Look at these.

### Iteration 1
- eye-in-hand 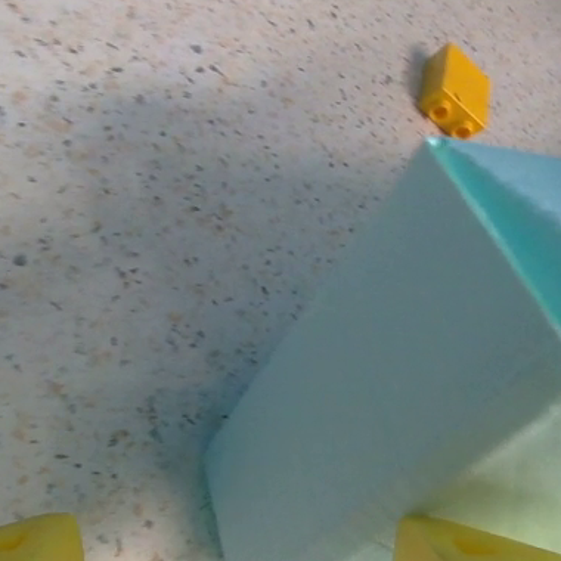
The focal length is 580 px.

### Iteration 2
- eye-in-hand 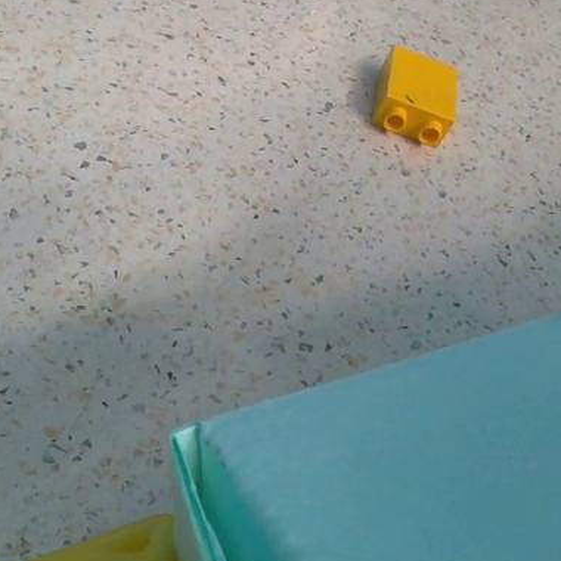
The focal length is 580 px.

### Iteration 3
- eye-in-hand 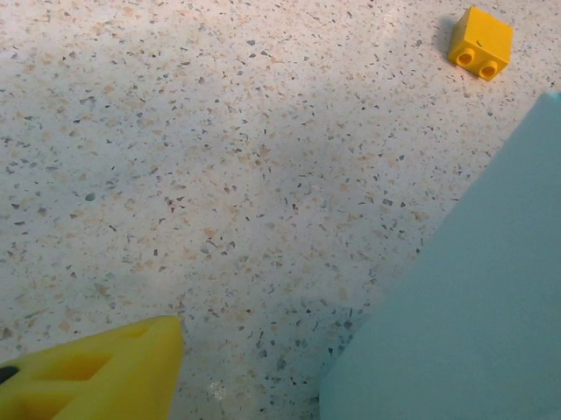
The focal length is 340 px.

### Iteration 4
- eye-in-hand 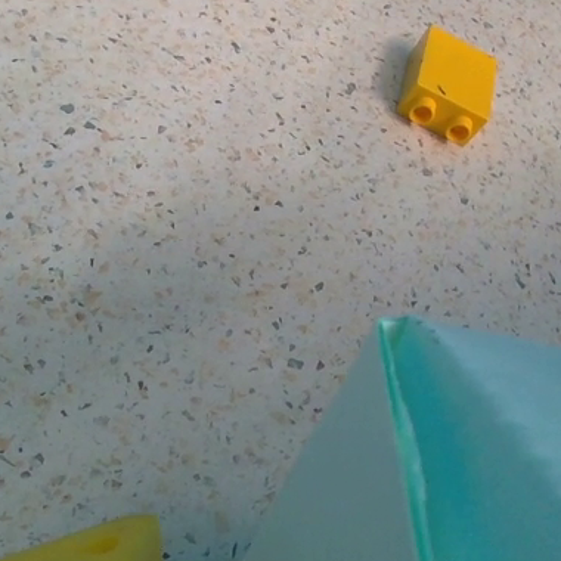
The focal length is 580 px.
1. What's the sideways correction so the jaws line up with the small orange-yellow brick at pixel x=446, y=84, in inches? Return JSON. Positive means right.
{"right_in": 3.0}
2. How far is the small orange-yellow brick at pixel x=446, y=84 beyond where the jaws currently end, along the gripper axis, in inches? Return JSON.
{"result_in": 6.6}
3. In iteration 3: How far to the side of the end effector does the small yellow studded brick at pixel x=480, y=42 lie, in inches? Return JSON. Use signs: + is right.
{"right_in": 4.5}
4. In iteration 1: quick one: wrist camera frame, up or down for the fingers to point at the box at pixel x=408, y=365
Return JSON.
{"result": "up"}
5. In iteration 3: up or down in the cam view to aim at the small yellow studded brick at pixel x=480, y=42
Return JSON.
{"result": "up"}
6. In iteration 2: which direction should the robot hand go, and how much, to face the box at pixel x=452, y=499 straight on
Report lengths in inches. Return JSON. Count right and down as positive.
{"right_in": 0.9, "down_in": -1.1}
